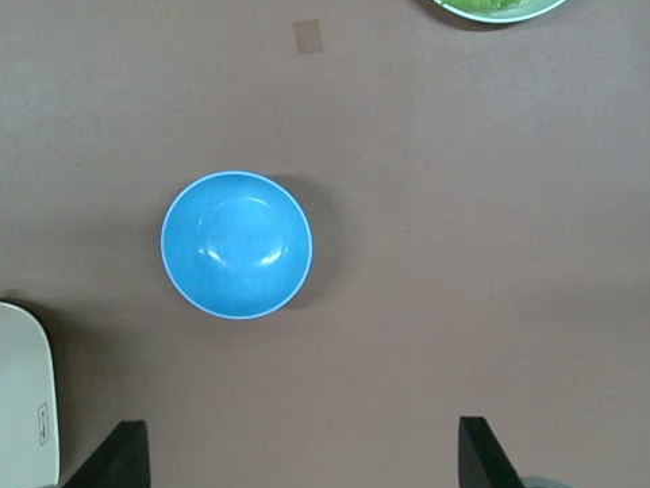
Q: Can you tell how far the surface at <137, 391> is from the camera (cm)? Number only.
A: 55.9
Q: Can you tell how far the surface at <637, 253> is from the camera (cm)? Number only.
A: 50.7
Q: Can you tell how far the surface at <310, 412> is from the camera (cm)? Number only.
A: 55.3
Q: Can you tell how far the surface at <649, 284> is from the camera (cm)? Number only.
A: 51.4
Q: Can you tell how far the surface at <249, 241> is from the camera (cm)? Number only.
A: 51.4
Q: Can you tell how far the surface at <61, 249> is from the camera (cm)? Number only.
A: 53.0
